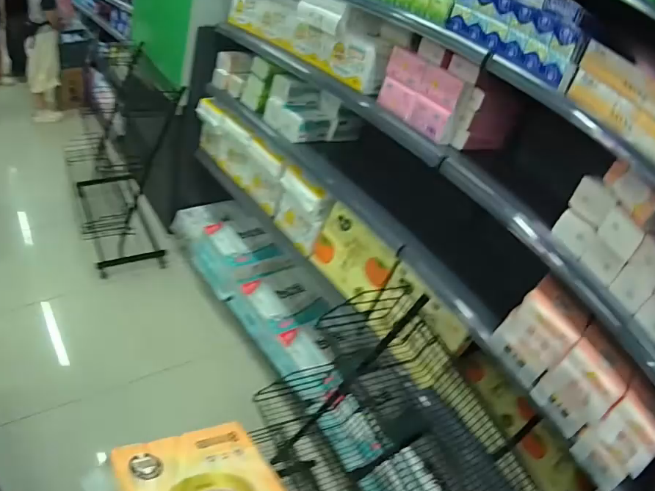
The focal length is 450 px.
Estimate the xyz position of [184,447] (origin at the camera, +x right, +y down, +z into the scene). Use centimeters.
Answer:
(-22.9, 32.5, 64.9)

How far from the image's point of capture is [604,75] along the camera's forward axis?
2.707 ft

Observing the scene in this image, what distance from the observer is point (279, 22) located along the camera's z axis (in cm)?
162.0

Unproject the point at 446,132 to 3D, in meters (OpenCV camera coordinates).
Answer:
(0.329, -0.317, 1.189)

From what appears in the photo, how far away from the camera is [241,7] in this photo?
1815 millimetres

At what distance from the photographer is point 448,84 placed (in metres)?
1.140

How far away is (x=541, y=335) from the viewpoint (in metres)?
0.975

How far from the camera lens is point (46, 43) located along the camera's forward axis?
3.453 m

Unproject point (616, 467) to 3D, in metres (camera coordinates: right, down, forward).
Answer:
(0.691, 0.465, 0.790)

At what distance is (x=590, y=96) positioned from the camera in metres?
0.853

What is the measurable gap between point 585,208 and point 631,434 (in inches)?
20.38

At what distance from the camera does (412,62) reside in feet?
3.872

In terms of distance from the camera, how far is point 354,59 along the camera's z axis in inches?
53.50
